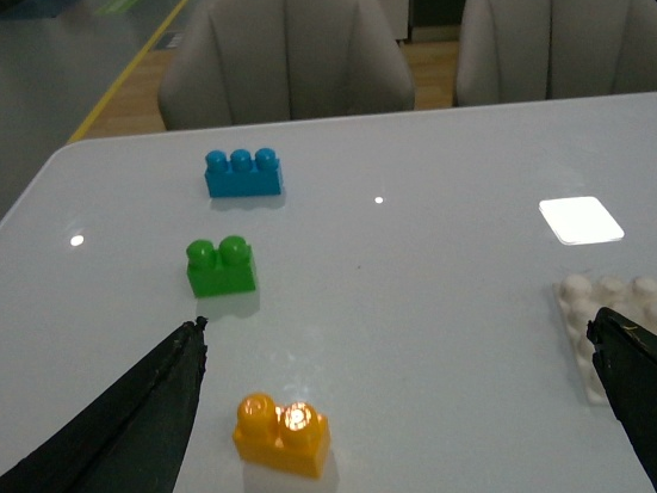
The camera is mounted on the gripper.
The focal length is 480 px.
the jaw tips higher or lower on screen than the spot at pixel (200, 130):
lower
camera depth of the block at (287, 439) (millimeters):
323
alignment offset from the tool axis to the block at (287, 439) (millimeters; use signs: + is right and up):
(-46, -226)
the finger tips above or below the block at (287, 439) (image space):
above
